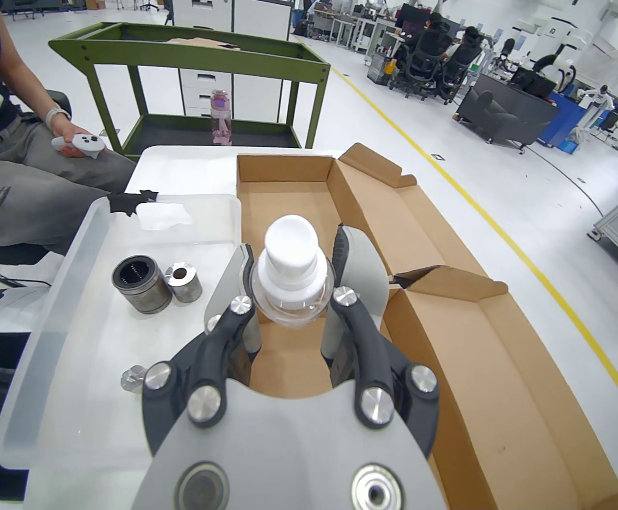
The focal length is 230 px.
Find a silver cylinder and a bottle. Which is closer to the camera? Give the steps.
Silver cylinder: pixel (138, 271), depth: about 30.6 cm
Bottle: pixel (292, 276), depth: about 8.6 cm
Compare the depths: 8.6 < 30.6
Closer: bottle
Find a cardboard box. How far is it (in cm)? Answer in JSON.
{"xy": [515, 441], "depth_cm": 23.8}
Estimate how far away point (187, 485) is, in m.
0.044
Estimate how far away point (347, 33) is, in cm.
493.5
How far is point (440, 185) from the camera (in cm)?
188.1
